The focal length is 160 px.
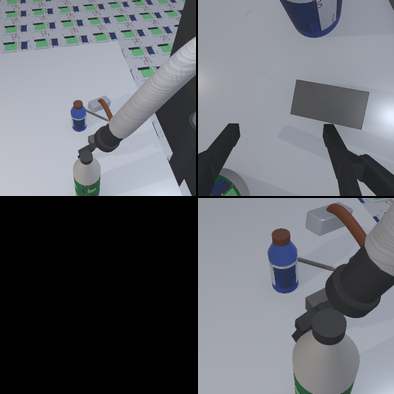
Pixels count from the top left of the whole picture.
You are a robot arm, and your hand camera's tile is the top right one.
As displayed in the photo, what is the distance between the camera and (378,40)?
0.502ft

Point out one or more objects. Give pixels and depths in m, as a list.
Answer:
- block (330,103): 0.133 m

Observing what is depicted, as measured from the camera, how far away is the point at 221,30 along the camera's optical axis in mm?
191

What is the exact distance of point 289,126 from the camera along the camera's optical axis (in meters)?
0.175

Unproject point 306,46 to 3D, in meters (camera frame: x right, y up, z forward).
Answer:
(0.011, 0.054, 0.169)

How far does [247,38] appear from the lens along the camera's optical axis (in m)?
0.184

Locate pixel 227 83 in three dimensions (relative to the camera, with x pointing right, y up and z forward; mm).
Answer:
(-81, 18, 191)

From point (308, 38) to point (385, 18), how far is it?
0.247 ft

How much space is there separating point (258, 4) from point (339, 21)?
0.092m

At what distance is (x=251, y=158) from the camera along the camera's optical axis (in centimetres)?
18.6

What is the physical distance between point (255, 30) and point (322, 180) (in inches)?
7.12

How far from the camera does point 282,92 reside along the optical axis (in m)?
0.176

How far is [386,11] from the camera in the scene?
5.94 inches

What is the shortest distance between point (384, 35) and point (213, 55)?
0.622ft

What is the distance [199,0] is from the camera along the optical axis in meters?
0.197
